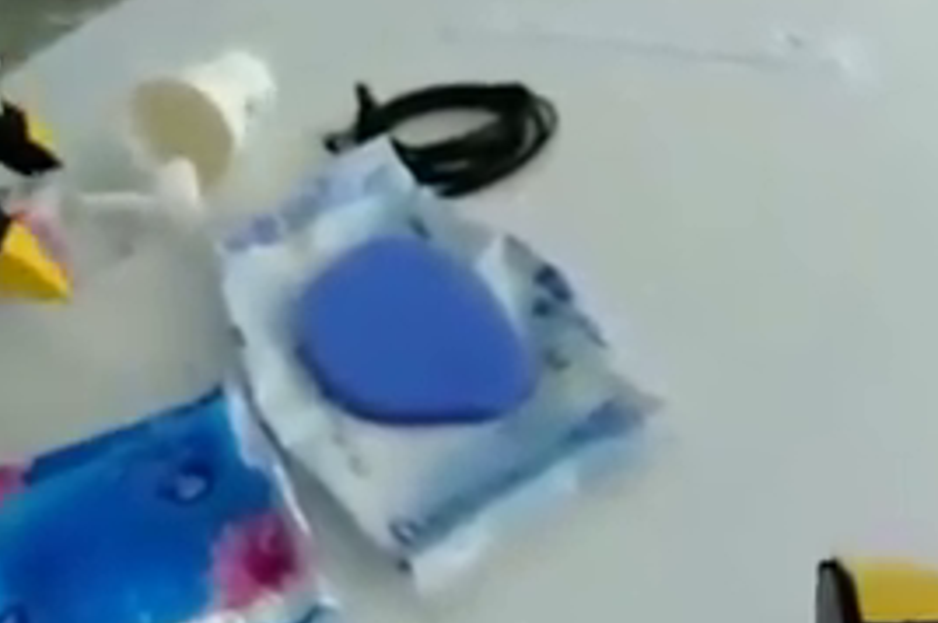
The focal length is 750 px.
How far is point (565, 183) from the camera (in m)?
0.359
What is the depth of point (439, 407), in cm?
25.0
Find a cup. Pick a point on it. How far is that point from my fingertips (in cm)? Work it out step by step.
Where the fingertips would meet: at (444, 552), depth ~ 12.8 cm
Cup: at (201, 113), depth ~ 38.4 cm
Ahead = object depth - fingertip depth = 38.4 - 12.8 = 25.6 cm
Right of the fingertips ~ -10.8 cm
Down from the fingertips ~ -12.7 cm
Distance = sqrt(ahead**2 + right**2 + down**2) = sqrt(25.6**2 + (-10.8)**2 + (-12.7)**2) = 30.5 cm
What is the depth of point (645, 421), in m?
0.217
